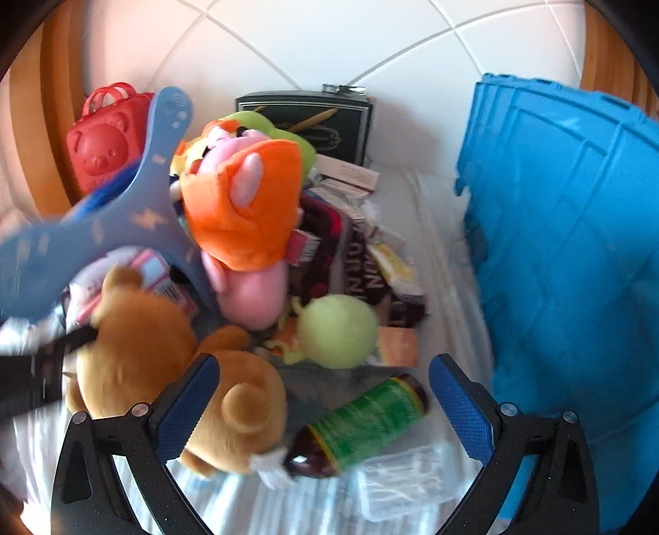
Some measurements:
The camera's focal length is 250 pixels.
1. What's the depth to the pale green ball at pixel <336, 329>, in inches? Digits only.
7.6
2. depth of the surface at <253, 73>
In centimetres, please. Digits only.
43.6
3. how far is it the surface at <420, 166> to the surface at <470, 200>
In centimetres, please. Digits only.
38.1
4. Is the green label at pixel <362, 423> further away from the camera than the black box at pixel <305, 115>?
No.
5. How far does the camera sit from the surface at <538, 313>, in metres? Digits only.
0.125
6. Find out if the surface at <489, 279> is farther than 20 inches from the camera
No.
